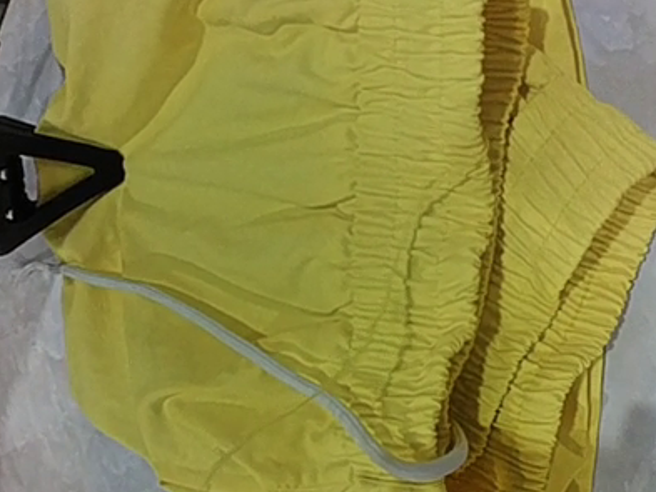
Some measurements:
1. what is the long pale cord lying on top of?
the yellow fabric
2. Work out which of the white drawstring located at <254, 354> and point <47, 376> is closer to the camera.
the white drawstring located at <254, 354>
3. What is the depth value of point <50, 362> (m)?
~0.364 m
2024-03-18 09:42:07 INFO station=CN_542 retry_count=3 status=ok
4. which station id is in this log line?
CN_542
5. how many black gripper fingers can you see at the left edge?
There is one black gripper finger visible at the left edge.
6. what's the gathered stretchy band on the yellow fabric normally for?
It normally keeps the garment snug around the wearer's body.
